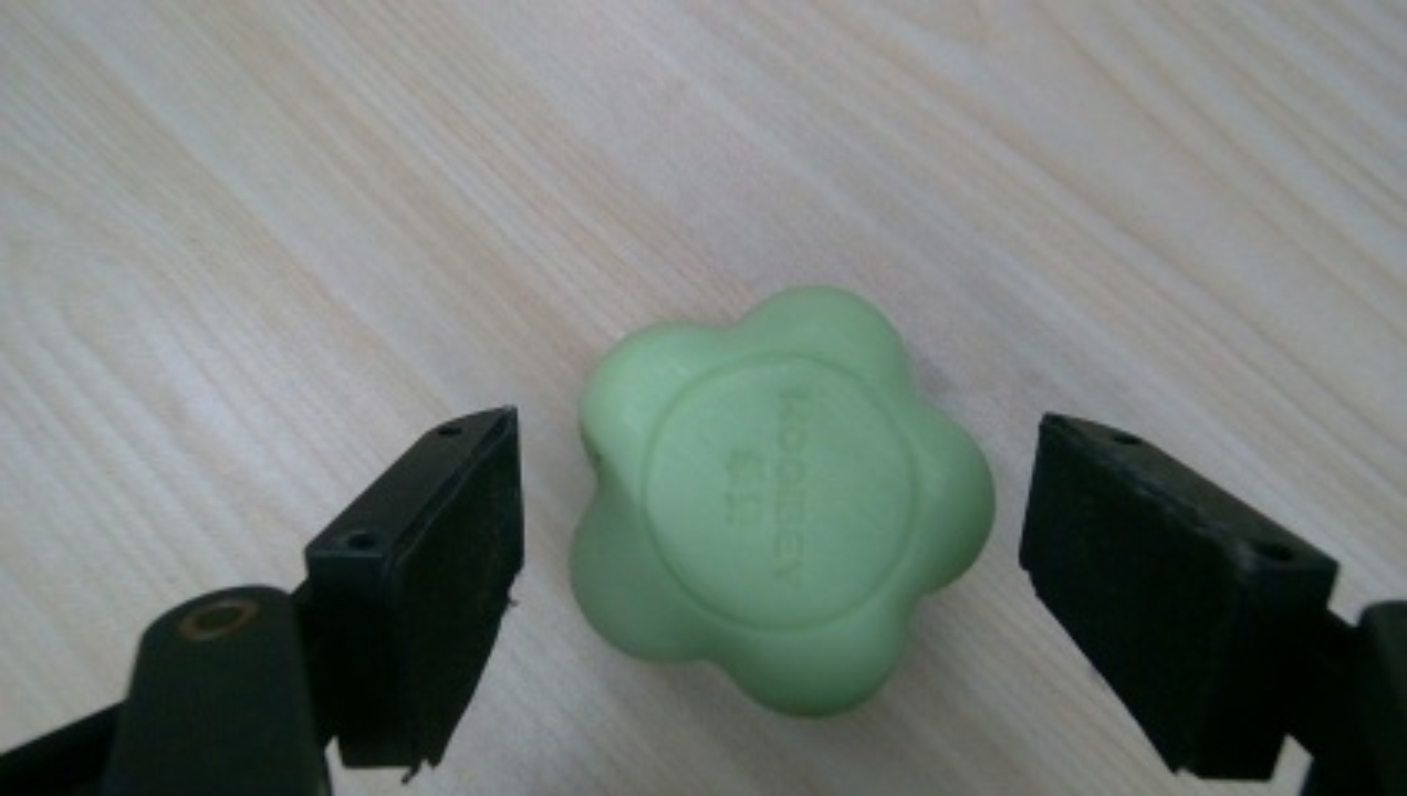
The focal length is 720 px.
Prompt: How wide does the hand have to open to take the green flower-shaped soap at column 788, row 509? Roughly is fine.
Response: 0.06 m

